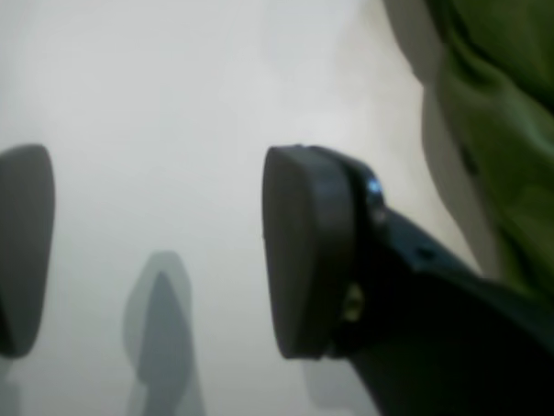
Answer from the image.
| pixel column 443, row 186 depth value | 18 centimetres |
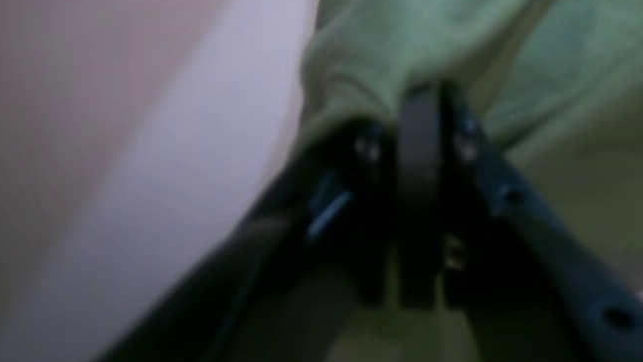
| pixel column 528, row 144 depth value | 15 centimetres |
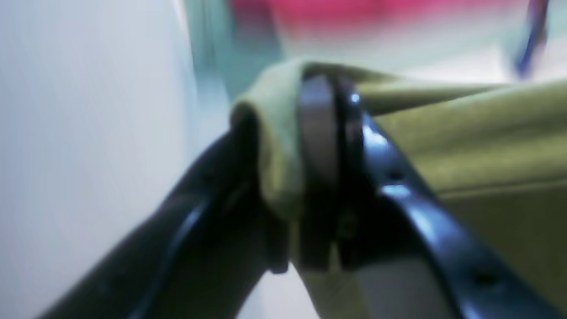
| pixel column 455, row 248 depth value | 7 centimetres |
